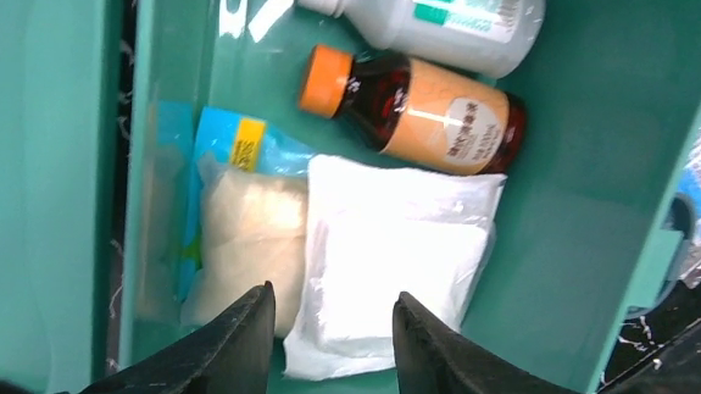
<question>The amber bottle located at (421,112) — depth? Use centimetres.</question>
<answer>20.1cm</answer>
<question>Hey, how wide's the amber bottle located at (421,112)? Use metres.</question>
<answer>0.041m</answer>
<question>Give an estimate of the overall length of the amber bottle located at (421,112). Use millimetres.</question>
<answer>100mm</answer>
